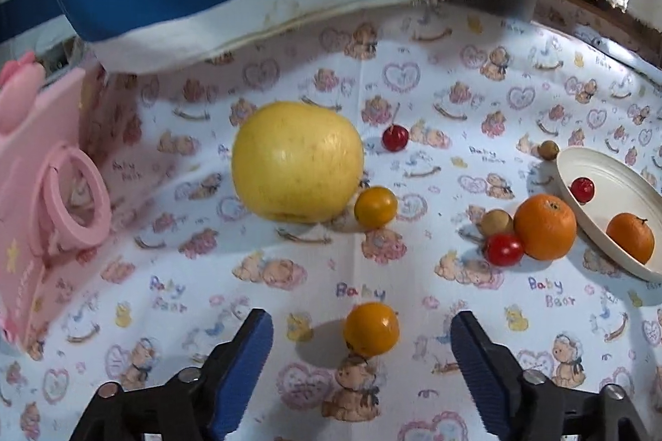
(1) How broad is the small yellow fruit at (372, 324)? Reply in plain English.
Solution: The real-world width of the small yellow fruit at (372, 324) is close to 0.027 meters.
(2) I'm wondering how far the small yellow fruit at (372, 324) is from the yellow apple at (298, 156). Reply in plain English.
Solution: Taking depth into account, the yellow apple at (298, 156) and the small yellow fruit at (372, 324) are 0.093 meters apart.
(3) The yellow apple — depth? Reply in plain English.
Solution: The yellow apple lies at roughly 0.155 meters from the camera.
